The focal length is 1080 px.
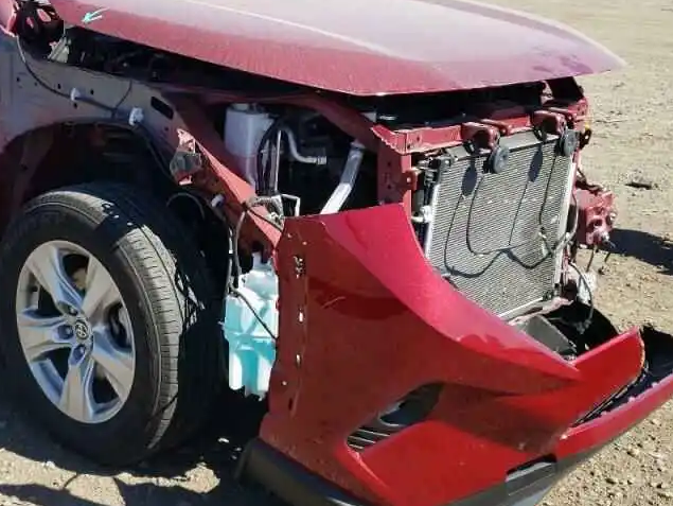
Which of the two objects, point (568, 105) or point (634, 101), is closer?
point (568, 105)

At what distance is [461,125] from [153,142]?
0.88 meters

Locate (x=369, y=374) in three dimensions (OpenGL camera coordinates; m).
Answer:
(0.08, -0.30, -2.66)

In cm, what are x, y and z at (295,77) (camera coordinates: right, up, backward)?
(-11, 46, -287)

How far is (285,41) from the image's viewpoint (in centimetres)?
299

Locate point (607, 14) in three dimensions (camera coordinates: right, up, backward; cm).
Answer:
(485, 429, -2024)

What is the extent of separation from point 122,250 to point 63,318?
440 millimetres

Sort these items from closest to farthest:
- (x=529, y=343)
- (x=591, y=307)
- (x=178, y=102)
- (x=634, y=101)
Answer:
(x=529, y=343) → (x=178, y=102) → (x=591, y=307) → (x=634, y=101)

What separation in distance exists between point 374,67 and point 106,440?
1396mm

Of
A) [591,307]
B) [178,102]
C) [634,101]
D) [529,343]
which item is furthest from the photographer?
[634,101]

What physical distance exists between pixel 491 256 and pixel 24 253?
1.47 metres

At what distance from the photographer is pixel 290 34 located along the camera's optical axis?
120 inches

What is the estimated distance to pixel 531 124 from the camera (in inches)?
133

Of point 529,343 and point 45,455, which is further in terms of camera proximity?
point 45,455

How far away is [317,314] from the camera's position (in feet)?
8.89

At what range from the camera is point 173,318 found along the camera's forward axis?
121 inches

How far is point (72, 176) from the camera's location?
3.58m

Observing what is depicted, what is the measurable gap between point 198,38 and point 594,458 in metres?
1.91

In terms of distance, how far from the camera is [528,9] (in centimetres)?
2111

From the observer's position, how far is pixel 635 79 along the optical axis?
39.8 feet

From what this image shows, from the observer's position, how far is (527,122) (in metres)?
3.38

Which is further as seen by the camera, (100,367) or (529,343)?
(100,367)

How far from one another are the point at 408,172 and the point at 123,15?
0.98 m
